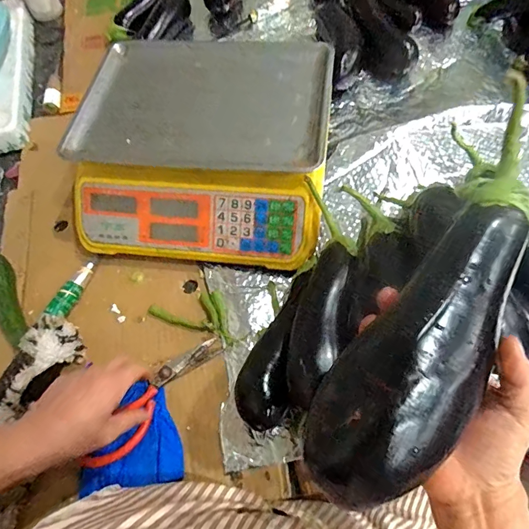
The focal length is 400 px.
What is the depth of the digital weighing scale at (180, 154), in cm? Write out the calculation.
Edge pixels: (58, 150), (325, 150)
Physical span ~ 37.4 cm
Apparent span = 325 - 58 = 267 px
Distance = focal length * physical span / apparent span = 400 * 37.4 / 267 = 56.0 cm
